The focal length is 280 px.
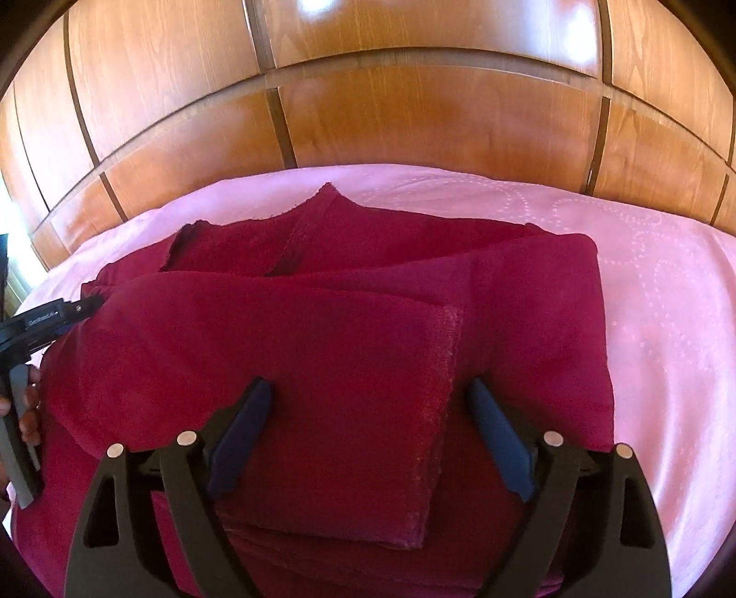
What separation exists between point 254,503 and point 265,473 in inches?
0.52

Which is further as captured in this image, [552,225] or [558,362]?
[552,225]

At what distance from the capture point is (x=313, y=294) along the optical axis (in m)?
0.117

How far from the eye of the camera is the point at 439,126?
10.11 inches

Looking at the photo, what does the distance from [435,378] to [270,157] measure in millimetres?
340

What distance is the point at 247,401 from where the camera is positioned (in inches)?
3.44

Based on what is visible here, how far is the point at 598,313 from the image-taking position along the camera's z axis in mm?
100

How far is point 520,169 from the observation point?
0.887ft

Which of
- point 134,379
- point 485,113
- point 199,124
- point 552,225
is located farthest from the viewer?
point 199,124

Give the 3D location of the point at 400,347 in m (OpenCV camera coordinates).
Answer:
(0.012, 0.014, 0.103)

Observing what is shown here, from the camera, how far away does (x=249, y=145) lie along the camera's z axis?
0.979ft

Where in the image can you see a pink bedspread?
[667, 295]

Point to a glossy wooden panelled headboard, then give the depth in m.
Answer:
(368,115), 0.261 m

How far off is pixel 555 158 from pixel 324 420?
0.358 m

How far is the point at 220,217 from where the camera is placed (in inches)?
10.43

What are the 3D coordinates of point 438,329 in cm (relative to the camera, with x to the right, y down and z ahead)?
(2.6, 0.8, 10.3)

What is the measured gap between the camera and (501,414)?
7.8 centimetres

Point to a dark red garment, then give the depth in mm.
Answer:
(322, 331), 110 mm

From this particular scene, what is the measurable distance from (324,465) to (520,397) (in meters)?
0.077

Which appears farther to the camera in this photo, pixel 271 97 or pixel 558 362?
pixel 271 97
